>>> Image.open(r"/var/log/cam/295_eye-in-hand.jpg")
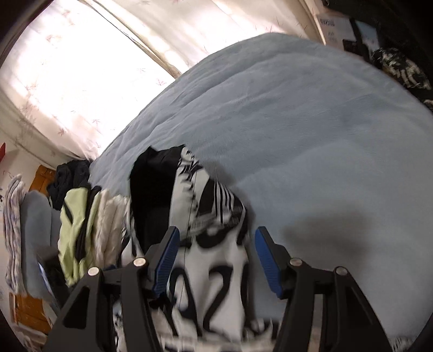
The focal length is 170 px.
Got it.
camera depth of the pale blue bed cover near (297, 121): 8 inches
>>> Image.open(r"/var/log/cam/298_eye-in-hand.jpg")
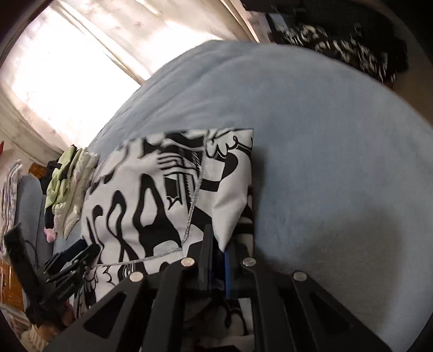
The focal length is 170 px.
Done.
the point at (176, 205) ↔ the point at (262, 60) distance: 13 inches
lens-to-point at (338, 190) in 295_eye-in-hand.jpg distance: 6 inches
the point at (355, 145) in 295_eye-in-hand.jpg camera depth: 6 inches
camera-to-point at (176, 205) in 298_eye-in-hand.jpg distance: 6 inches
